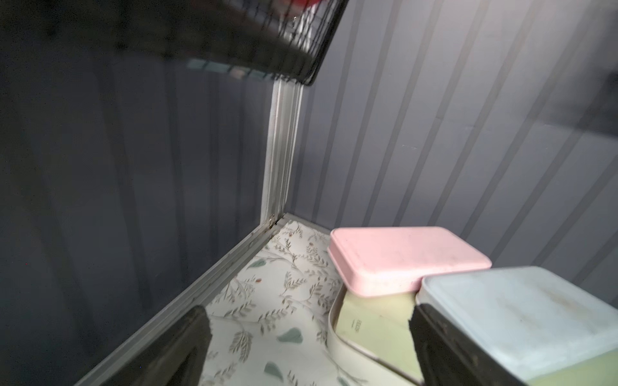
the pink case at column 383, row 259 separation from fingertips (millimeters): 157
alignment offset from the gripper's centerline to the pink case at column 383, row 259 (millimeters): right 79, then down 75
